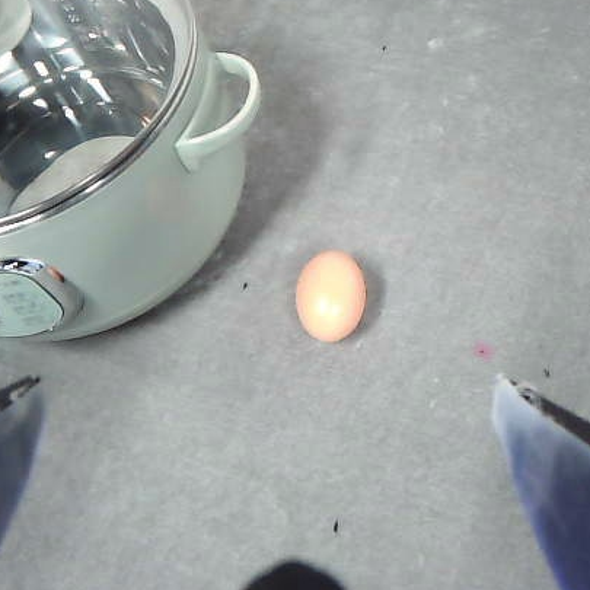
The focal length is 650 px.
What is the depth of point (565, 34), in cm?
50.4
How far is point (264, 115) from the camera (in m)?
0.518
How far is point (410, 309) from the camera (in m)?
0.413
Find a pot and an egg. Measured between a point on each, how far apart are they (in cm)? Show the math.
Pot: at (35, 171), depth ≈ 48.7 cm
Egg: at (329, 284), depth ≈ 38.9 cm
Difference in the image plane ≈ 22.6 cm
Depth difference = 48.7 - 38.9 = 9.8 cm
Straight-line distance = sqrt(difference in the image plane^2 + depth difference^2) = sqrt(22.6^2 + 9.8^2) = 24.6 cm
